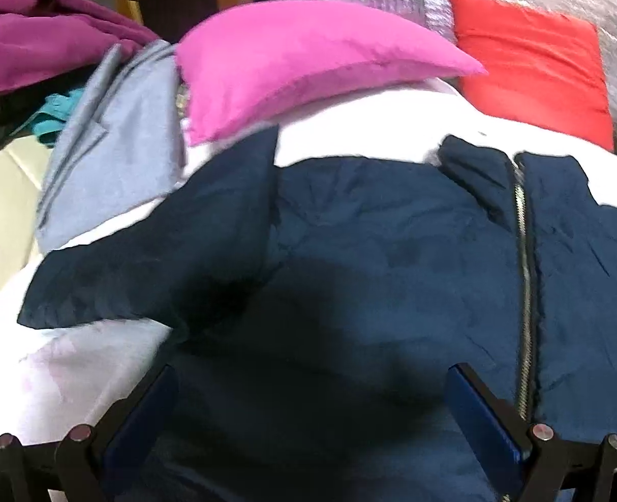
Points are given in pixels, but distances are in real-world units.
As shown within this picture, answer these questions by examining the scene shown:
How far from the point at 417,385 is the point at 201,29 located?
523 mm

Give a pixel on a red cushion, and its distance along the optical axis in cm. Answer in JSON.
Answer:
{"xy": [534, 63], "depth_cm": 43.7}

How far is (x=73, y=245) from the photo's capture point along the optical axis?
0.347m

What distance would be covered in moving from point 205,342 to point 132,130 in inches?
15.27

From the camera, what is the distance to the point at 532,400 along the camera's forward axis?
0.137 meters

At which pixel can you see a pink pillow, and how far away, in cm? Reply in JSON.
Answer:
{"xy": [300, 59], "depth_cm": 29.5}

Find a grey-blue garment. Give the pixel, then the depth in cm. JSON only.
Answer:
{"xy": [106, 150], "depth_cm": 38.7}

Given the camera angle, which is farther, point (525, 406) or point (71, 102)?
point (71, 102)

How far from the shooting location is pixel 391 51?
1.000 ft

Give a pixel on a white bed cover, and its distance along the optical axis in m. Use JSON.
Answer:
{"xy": [361, 129], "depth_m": 0.385}

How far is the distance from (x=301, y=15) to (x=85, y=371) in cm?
45.3

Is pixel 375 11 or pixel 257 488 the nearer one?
pixel 257 488

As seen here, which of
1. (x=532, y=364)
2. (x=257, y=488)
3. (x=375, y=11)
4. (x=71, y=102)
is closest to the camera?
(x=257, y=488)

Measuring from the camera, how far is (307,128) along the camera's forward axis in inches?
15.72

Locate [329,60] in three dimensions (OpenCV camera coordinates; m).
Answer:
(0.023, -0.212, 0.300)

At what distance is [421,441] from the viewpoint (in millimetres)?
132

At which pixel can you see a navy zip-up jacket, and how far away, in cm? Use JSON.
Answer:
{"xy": [387, 242], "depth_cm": 23.6}

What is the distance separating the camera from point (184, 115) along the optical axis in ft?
1.445

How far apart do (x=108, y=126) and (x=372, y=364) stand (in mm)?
507

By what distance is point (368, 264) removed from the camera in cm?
22.2

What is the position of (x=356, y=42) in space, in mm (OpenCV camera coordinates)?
(54, -240, 298)

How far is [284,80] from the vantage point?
0.984ft
